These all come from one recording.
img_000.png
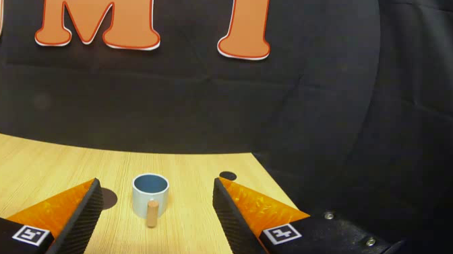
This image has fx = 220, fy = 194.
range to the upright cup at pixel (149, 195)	15.7 in.
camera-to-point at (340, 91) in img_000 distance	31.4 in.
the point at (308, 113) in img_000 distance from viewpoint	31.6 in.
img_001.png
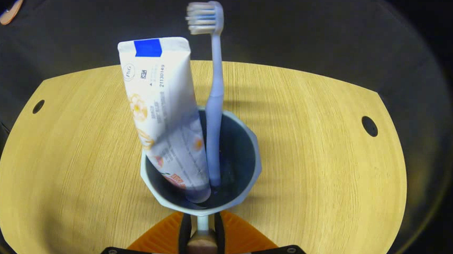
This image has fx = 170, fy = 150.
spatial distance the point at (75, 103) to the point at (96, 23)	7.9 in.
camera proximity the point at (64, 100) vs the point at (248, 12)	The point at (248, 12).
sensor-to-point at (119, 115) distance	9.4 in.
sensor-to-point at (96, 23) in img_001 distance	7.9 in.
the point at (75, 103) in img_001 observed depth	9.9 in.
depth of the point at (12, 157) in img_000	16.8 in.
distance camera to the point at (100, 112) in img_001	9.4 in.
